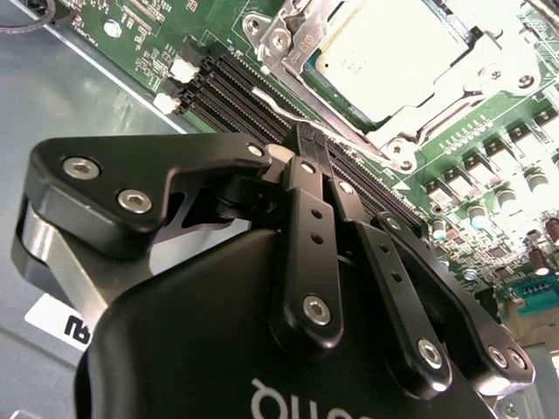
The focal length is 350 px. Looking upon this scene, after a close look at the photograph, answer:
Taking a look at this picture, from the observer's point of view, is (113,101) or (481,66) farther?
(113,101)

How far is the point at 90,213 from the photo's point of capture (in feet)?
0.22

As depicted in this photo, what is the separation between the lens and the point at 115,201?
0.234 ft

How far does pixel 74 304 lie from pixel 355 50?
126mm

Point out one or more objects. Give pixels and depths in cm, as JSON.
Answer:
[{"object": "cpu", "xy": [396, 53], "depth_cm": 13.2}]

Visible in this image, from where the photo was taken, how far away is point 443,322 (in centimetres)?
10.3

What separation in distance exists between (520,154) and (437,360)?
120mm

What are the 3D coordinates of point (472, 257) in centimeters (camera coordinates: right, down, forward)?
(11.2, 2.8, 19.6)

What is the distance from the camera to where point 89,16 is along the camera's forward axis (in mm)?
163

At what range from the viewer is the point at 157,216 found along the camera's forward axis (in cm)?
7.5

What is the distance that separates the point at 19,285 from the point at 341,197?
4.32 inches

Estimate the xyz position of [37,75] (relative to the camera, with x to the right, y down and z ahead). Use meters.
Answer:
(-0.105, -0.058, 0.149)

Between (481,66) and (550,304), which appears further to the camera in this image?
(550,304)

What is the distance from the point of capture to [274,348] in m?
0.07

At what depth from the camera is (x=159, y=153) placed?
9.2 centimetres

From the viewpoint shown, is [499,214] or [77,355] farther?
[499,214]

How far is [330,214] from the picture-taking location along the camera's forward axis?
10.5 centimetres
